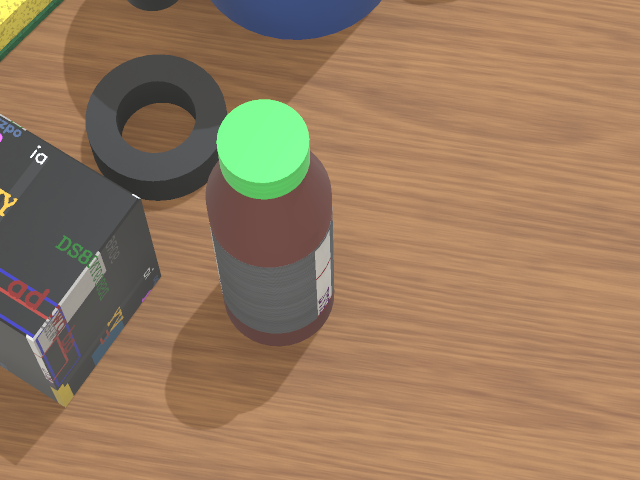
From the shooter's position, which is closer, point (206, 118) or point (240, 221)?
point (240, 221)

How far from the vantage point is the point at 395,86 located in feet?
2.45

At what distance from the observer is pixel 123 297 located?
0.69 metres

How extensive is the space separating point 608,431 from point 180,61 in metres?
0.23

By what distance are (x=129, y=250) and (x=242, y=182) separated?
0.316 ft

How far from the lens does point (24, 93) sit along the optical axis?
74.8cm

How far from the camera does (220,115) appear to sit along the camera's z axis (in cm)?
72.2

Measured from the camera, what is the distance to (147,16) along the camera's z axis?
0.76 metres

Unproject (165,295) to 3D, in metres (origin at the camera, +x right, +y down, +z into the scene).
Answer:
(-0.061, 0.022, 0.713)

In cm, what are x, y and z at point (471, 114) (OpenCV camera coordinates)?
(6.2, -5.1, 74.1)

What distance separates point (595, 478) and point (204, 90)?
217 millimetres

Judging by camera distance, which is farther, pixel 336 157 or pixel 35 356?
pixel 336 157

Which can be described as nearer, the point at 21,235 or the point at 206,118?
the point at 21,235

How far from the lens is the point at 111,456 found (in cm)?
68.8

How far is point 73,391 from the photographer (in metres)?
0.69

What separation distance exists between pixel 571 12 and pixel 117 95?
193mm

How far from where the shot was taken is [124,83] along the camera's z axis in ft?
2.39

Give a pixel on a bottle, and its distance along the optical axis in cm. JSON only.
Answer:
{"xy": [271, 225], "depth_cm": 60.5}
